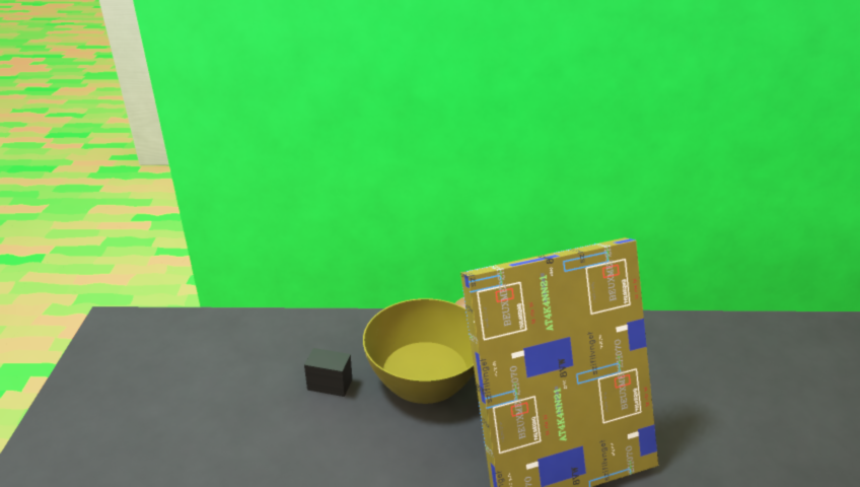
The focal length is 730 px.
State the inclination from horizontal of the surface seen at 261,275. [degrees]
90

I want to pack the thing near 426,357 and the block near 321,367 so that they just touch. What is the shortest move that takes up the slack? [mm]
16

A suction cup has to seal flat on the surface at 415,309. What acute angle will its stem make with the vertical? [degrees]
75

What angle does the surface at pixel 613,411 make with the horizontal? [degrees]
65

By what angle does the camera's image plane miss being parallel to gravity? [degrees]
34

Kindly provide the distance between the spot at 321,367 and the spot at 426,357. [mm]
111

